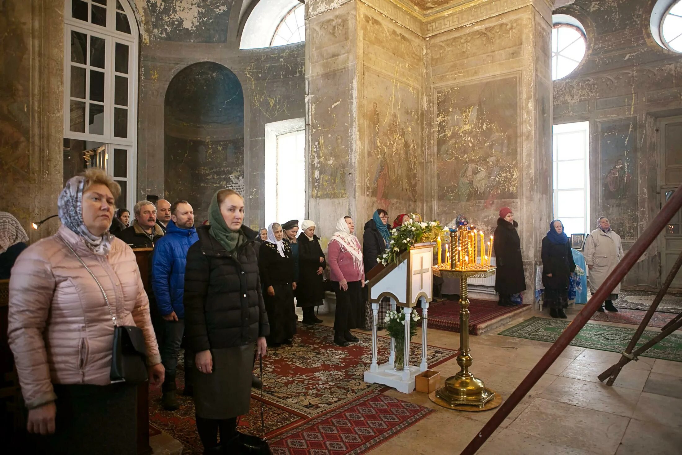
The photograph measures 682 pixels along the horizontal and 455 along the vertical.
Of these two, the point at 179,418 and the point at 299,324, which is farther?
the point at 299,324

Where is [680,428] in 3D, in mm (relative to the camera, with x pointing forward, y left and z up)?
(3654, -2766, -1632)

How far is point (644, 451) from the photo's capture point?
10.8 ft

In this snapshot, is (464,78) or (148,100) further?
(148,100)

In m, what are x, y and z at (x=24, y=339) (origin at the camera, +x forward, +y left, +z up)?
(1.81, 1.28, -0.45)

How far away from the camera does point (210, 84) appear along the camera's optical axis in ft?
45.3

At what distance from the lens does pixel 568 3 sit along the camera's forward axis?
34.6 feet

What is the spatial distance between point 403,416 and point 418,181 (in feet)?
23.4

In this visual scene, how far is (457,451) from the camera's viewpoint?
3285 mm

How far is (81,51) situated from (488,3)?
9.08 m

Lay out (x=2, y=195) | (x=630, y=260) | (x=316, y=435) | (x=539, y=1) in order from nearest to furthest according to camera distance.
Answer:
1. (x=630, y=260)
2. (x=316, y=435)
3. (x=2, y=195)
4. (x=539, y=1)

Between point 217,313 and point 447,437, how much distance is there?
210 centimetres

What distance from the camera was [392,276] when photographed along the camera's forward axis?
4.66m

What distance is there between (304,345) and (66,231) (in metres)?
4.56

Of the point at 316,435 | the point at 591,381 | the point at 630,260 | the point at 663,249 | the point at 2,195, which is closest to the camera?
the point at 630,260

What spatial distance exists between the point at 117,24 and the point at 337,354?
9.97 m

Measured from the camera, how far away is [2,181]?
7078mm

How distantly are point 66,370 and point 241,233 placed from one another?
1.24 metres

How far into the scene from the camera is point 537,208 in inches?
362

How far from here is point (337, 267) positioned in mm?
6145

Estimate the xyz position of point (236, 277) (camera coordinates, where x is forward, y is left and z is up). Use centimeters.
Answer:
(281, 65, -31)

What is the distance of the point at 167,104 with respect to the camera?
1301 cm
